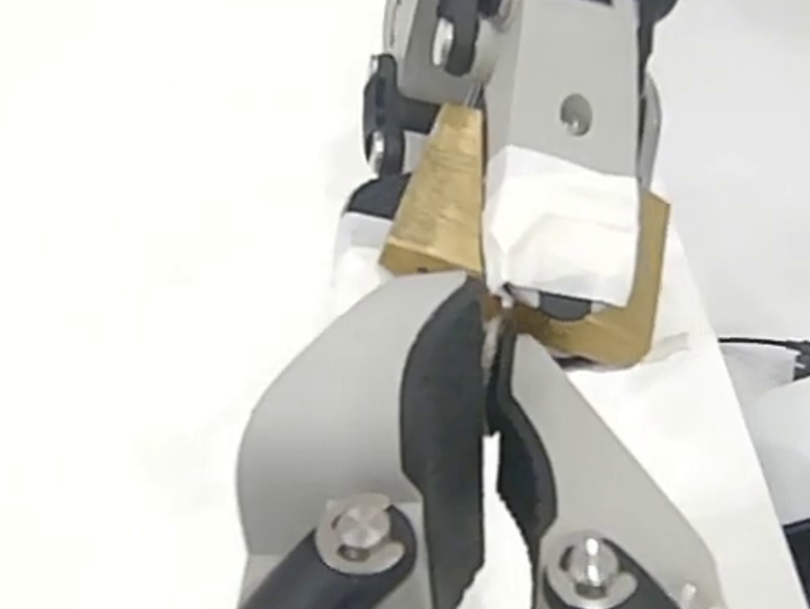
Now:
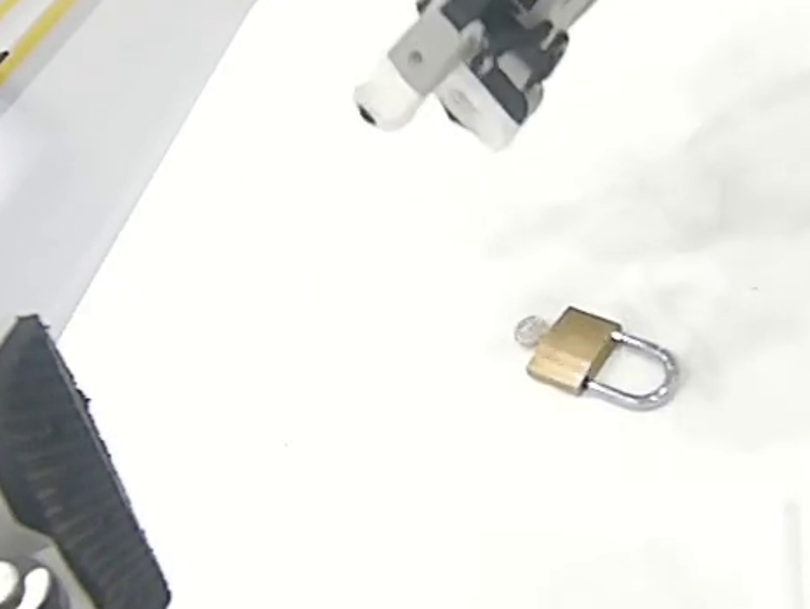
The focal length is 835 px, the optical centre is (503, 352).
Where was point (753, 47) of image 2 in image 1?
hidden
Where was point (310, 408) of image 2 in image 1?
out of view
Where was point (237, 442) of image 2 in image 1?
out of view
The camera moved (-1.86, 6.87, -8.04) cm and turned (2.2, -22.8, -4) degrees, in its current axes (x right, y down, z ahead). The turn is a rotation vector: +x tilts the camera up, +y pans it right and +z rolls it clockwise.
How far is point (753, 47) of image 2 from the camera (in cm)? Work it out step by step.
Same point in image 1: hidden, so can't triangulate
Depth by eye ≈ 56.1 cm
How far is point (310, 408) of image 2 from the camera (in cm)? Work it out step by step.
Same point in image 1: out of view, so can't triangulate
Depth by eye ≈ 46.4 cm
